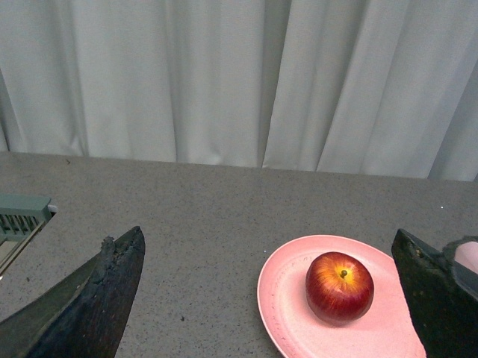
1. Should a centred tool travel towards or away from the left side of the frame to grab the apple?
away from
2. If the camera had to face away from the apple, which way would it rotate, right or left?
left
